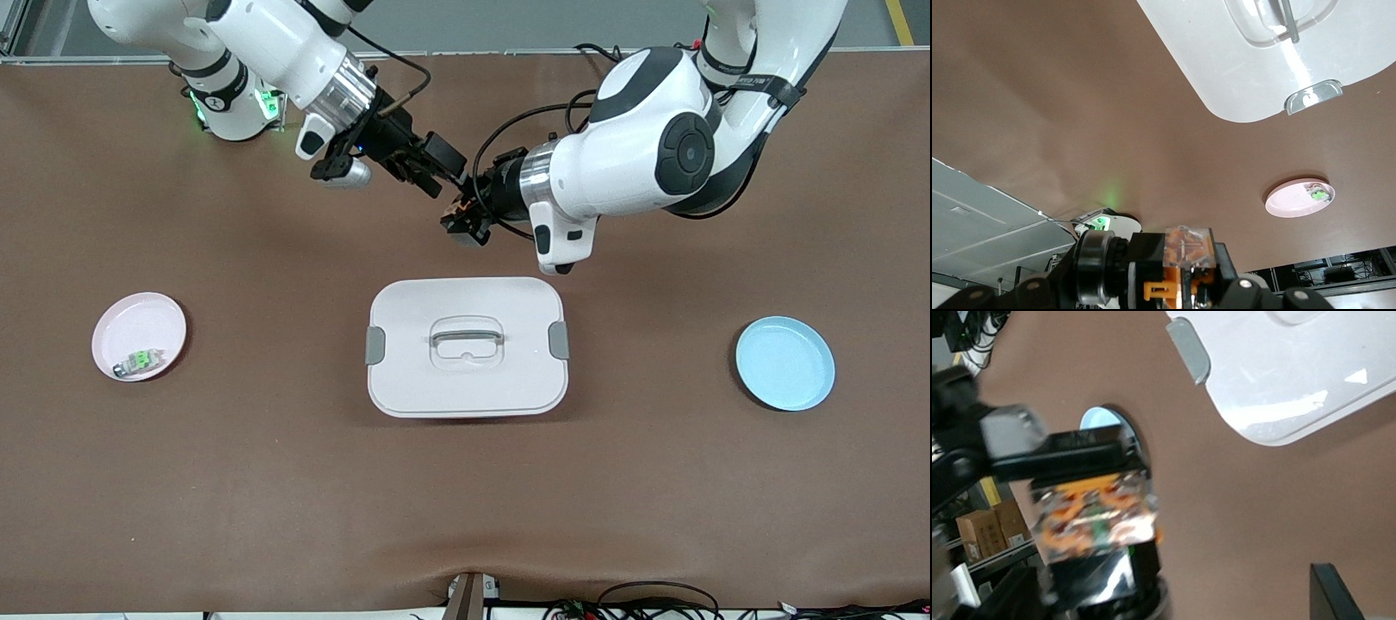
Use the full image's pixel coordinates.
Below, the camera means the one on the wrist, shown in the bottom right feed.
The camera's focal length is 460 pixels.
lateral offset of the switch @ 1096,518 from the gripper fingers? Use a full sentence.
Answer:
The left/right gap between the gripper fingers and the switch @ 1096,518 measures 0.036 m to the left.
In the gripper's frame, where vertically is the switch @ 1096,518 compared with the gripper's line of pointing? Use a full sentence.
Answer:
The TCP, moving up or down in the tool frame to center on the switch @ 1096,518, needs to go 0.007 m up.
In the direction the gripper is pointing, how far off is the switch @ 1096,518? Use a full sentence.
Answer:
Depth-wise, along the approach, the switch @ 1096,518 lies in front of the fingers by 0.038 m.
